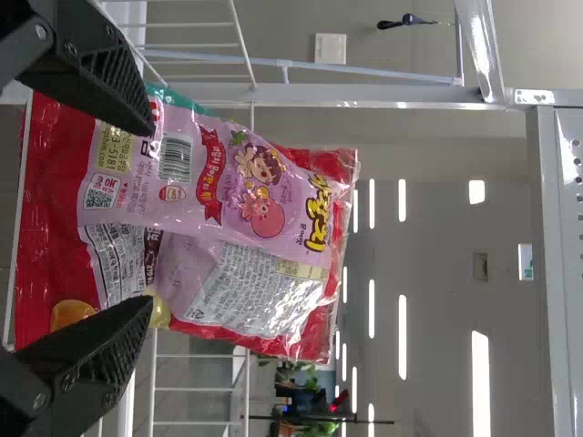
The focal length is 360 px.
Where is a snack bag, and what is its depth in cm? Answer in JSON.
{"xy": [205, 182], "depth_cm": 20.3}
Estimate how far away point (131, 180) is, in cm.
18.2
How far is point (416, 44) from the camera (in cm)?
135.1
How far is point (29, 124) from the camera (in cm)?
17.7
